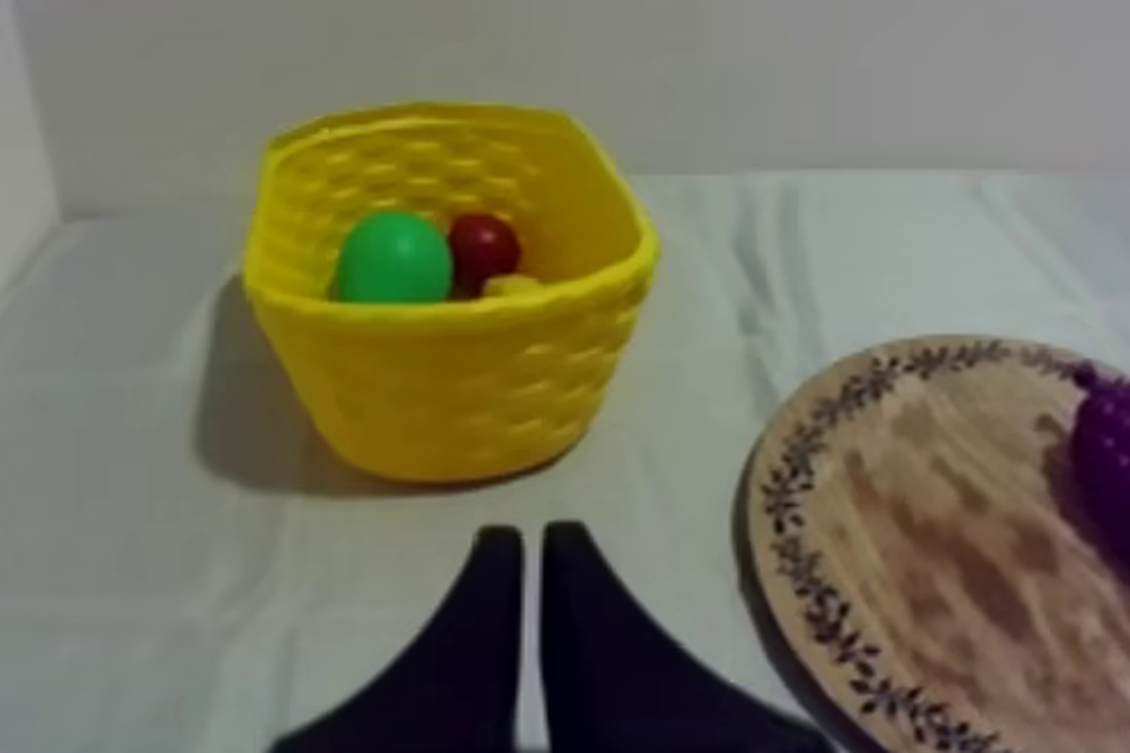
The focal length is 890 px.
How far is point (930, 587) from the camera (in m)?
0.357
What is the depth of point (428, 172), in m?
0.562
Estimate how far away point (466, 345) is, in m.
0.380
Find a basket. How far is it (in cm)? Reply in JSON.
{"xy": [450, 373], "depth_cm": 38.8}
